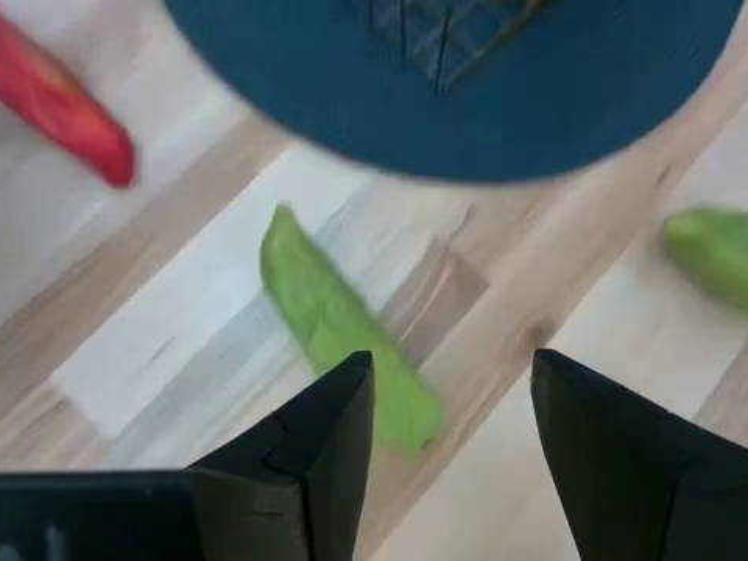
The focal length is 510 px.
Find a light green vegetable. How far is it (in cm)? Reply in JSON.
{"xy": [334, 326], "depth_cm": 22.5}
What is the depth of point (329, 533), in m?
0.070
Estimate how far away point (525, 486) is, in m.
0.260
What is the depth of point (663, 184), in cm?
29.6
